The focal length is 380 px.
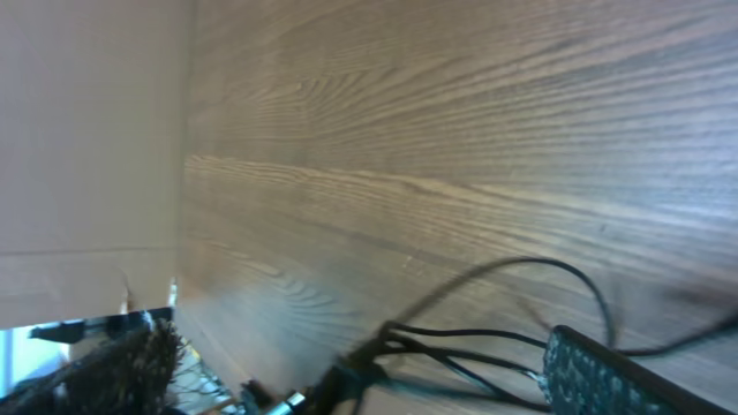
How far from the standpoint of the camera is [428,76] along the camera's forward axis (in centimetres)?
38.0

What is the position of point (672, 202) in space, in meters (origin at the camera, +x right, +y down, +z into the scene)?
(0.198, -0.002, 0.240)

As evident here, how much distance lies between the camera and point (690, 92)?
23.5cm

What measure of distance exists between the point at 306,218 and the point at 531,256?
1.020 ft

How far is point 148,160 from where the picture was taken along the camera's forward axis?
833 millimetres

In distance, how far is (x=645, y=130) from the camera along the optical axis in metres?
0.251

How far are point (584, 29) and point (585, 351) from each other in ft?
0.929

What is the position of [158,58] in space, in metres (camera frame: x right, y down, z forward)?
(-0.457, -0.325, 0.819)

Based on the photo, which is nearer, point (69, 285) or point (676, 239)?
point (676, 239)

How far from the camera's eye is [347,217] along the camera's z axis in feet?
1.517

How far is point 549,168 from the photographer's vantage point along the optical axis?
0.967 ft

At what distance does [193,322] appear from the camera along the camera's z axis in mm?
819

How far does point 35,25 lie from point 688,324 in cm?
100.6

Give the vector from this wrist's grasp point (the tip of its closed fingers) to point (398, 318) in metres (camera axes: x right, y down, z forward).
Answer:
(0.035, 0.087, 0.306)

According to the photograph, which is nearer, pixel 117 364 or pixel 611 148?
pixel 117 364

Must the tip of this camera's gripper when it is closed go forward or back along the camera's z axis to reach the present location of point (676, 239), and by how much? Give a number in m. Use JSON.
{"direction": "forward", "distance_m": 0.144}

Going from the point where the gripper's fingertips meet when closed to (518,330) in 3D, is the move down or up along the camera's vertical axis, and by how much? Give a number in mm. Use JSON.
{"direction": "down", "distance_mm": 69}

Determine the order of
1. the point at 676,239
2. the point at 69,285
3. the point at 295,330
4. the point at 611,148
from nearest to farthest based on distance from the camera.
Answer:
1. the point at 676,239
2. the point at 611,148
3. the point at 295,330
4. the point at 69,285

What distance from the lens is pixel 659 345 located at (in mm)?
244

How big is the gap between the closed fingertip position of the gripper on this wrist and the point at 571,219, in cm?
24.6

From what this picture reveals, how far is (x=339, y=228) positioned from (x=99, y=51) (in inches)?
26.24

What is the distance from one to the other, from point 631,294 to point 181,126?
0.903 metres

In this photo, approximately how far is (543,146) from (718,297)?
0.145 m

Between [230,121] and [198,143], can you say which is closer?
[230,121]

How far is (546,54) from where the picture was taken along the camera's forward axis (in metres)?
0.298

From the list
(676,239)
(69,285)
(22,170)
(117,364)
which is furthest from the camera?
(69,285)

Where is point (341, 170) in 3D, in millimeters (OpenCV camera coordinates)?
(-30, -44, 471)
